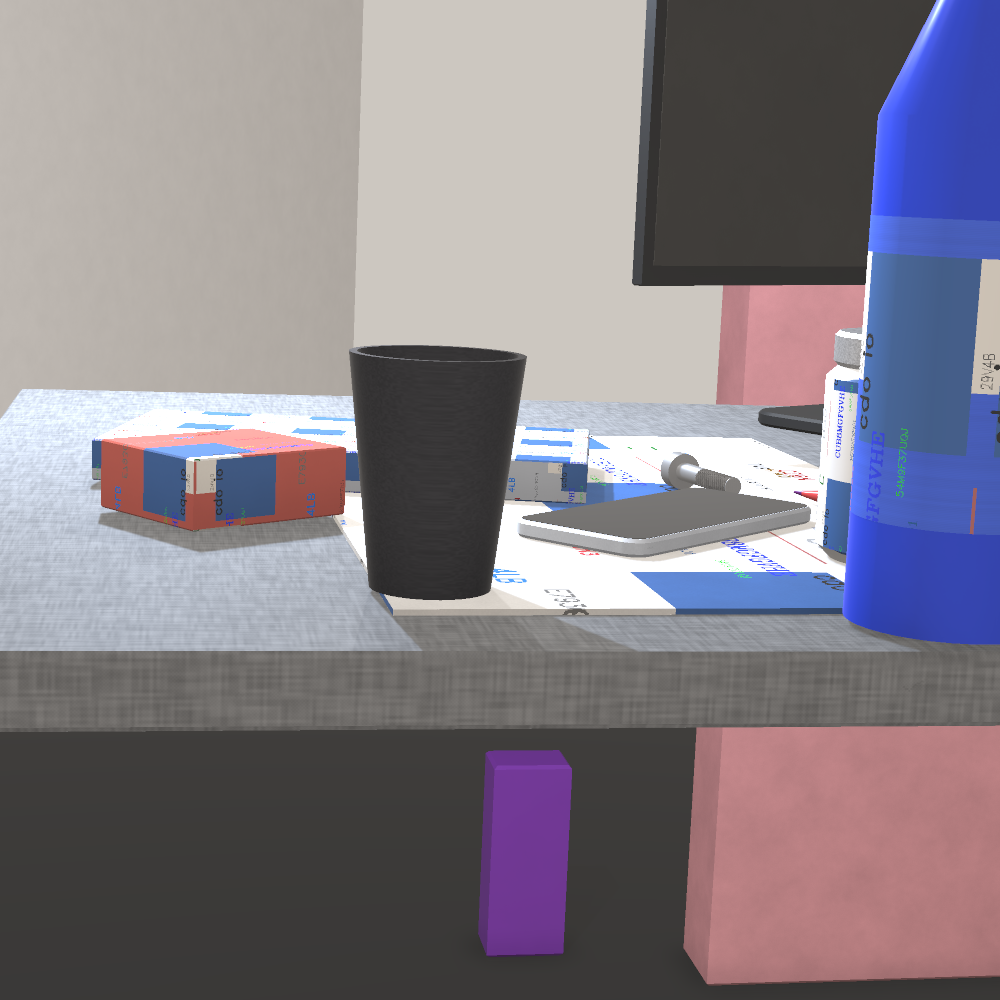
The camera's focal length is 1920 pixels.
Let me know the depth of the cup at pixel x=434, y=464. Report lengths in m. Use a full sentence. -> The camera sees the cup at pixel x=434, y=464 at a depth of 0.71 m.
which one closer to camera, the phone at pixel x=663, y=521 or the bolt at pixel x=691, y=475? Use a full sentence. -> Of the two, the phone at pixel x=663, y=521 and the bolt at pixel x=691, y=475, the one nearest the camera is the phone.
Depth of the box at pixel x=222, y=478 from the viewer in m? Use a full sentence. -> In camera coordinates, the box at pixel x=222, y=478 has a depth of 0.85 m.
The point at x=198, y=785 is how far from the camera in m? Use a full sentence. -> The distance between the lens and the point at x=198, y=785 is 2.97 m.
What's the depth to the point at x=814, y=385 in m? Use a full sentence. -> Seen from the camera, the point at x=814, y=385 lies at a depth of 2.19 m.
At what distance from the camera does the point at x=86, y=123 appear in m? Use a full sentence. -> The estimated depth of the point at x=86, y=123 from the camera is 4.45 m.
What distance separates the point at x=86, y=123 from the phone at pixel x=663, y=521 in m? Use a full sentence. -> The actual distance between the point at x=86, y=123 and the phone at pixel x=663, y=521 is close to 3.83 m.
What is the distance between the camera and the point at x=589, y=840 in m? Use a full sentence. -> Looking through the camera, the point at x=589, y=840 is about 2.79 m away.
